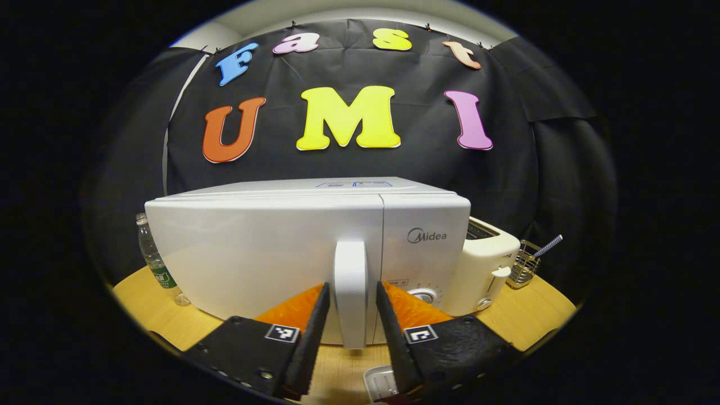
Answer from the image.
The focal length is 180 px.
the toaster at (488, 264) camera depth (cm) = 17
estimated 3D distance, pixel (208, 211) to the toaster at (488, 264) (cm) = 31
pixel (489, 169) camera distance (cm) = 52
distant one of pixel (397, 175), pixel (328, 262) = pixel (397, 175)
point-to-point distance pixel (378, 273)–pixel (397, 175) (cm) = 45
